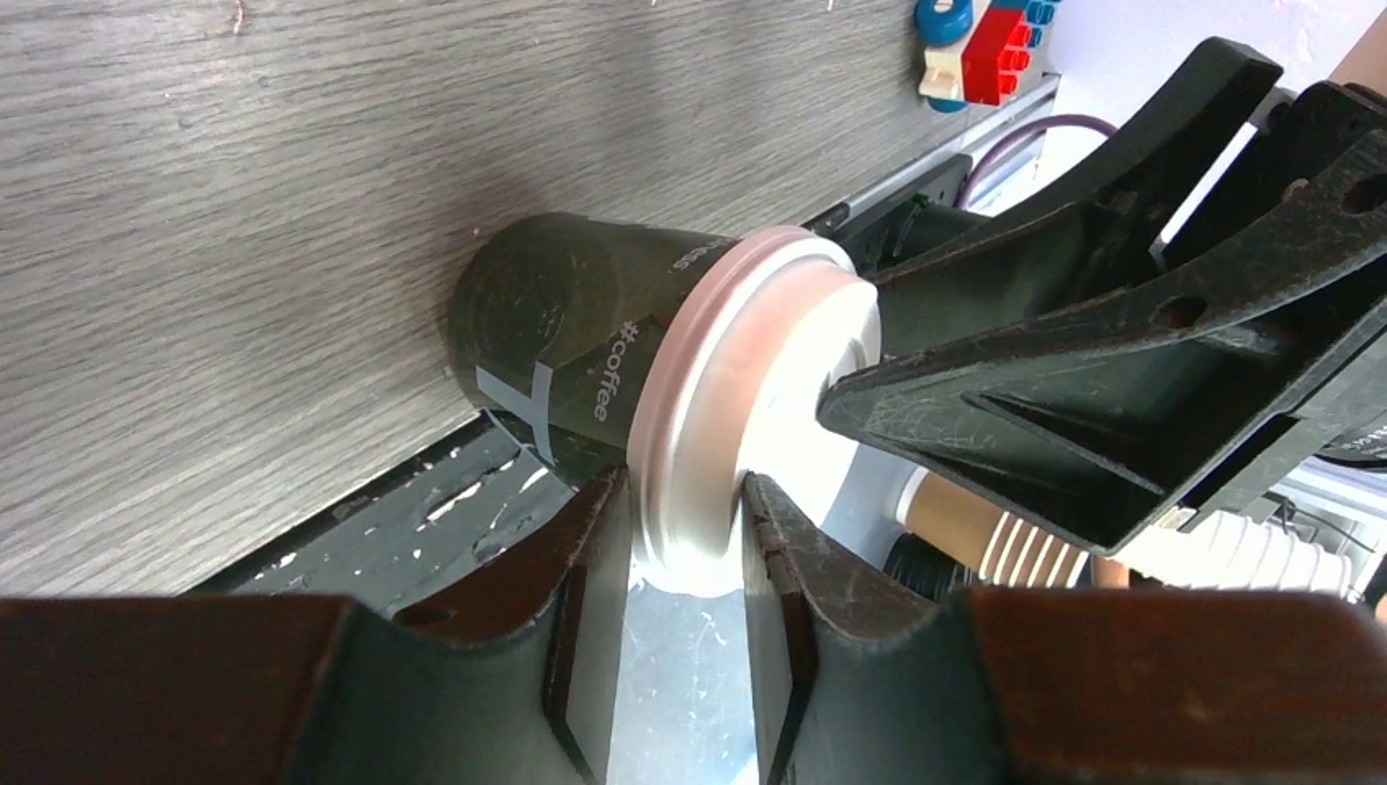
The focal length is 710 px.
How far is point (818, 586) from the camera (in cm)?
8.3
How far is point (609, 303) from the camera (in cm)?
16.0
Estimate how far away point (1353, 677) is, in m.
0.032
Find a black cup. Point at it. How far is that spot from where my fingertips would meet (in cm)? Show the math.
Where the fingertips would meet: at (681, 481), depth ~ 14.9 cm
Black cup: at (574, 285), depth ~ 17.0 cm
Forward = object depth - fingertip depth = 17.0 - 14.9 = 2.1 cm
Right of the fingertips ~ -2.6 cm
Down from the fingertips ~ -4.5 cm
Distance = sqrt(forward**2 + right**2 + down**2) = sqrt(2.1**2 + (-2.6)**2 + (-4.5)**2) = 5.6 cm
